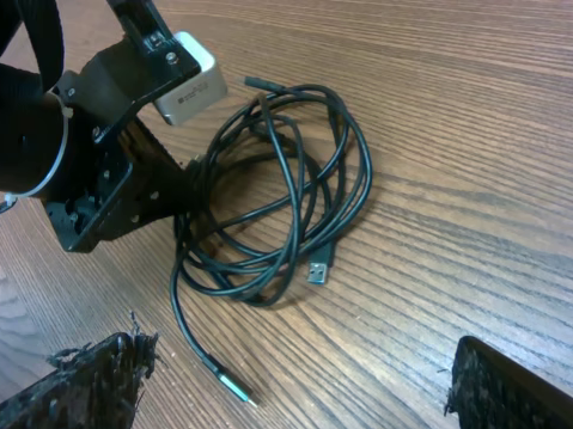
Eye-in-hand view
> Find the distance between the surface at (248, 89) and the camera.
Close to 376 millimetres.
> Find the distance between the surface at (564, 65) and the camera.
Close to 243 millimetres.
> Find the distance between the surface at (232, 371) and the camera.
Close to 256 millimetres.
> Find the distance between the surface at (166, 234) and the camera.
Close to 338 millimetres.
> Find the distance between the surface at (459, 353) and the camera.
Close to 90 millimetres.
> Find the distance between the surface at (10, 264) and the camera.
Close to 426 millimetres.
